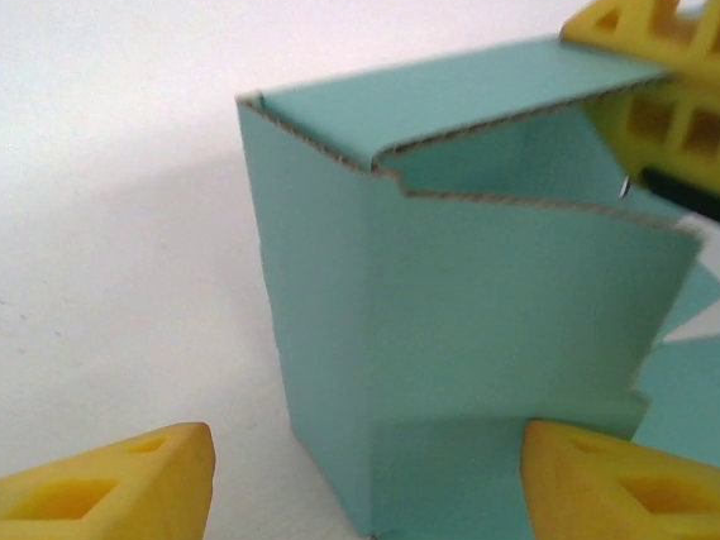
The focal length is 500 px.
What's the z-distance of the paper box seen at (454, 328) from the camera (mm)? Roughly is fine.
I'd estimate 77 mm.
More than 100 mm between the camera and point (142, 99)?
Yep
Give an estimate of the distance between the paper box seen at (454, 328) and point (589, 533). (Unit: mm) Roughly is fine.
approx 33 mm
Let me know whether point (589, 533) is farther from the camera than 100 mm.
Nope
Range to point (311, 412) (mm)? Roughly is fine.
I'd estimate 126 mm.
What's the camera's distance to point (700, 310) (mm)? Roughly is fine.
It's 212 mm away.
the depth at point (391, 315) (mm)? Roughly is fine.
I'd say 75 mm.
